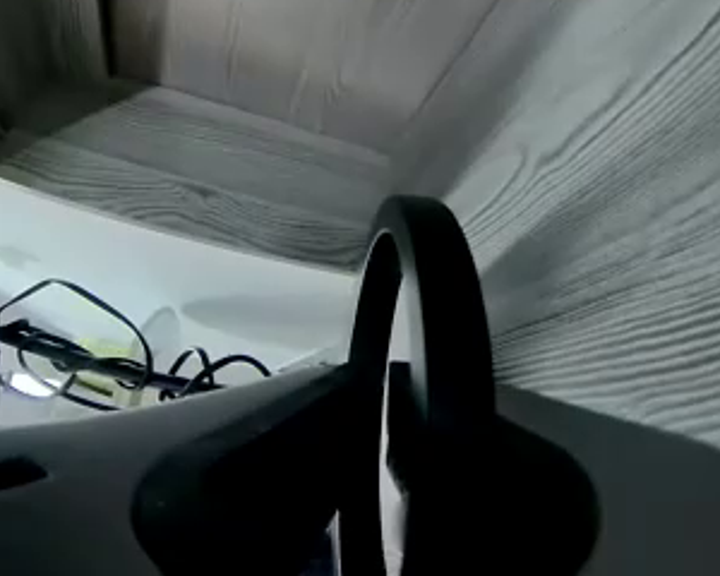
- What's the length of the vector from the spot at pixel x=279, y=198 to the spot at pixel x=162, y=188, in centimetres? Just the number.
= 9.1
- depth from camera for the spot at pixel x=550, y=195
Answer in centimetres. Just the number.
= 14.6
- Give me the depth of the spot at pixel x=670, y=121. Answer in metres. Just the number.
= 0.091
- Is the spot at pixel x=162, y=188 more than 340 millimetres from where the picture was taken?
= No.
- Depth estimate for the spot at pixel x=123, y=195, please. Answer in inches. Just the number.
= 9.3
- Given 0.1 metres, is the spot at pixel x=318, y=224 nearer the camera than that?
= No.
